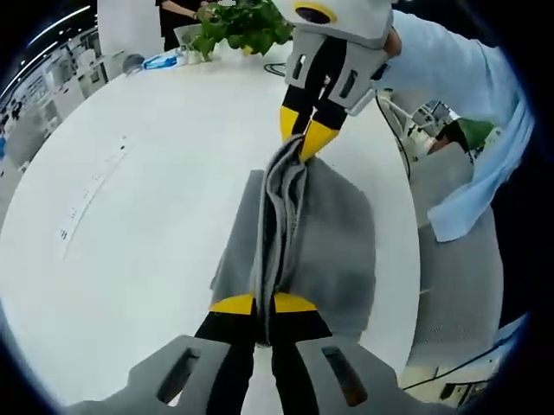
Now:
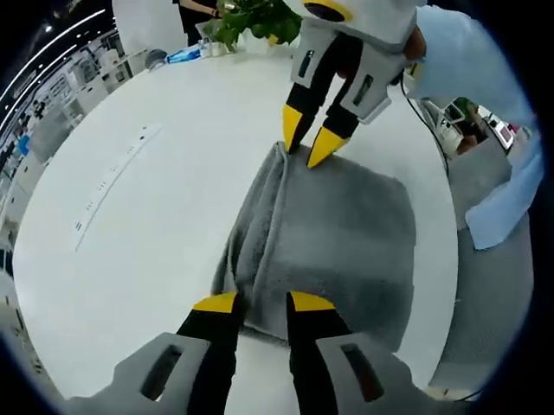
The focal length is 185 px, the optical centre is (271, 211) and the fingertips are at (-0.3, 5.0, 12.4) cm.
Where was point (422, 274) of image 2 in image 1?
[386, 268]
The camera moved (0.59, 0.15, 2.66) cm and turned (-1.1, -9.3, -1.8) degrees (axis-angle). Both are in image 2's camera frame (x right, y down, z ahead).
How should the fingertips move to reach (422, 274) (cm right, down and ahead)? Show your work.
In image 1: (386, 268)
Lens distortion: too large to triangulate
Estimated depth ~ 16.2 cm
Right of the camera ~ 19.0 cm
Down from the camera ~ 8.0 cm
From the fingertips = (right, down, depth) - fingertips = (19.0, 8.0, 16.2) - (-0.3, 5.0, 12.4) = (19.3, 3.0, 3.8) cm
Would closing now pinch that exact spot? no
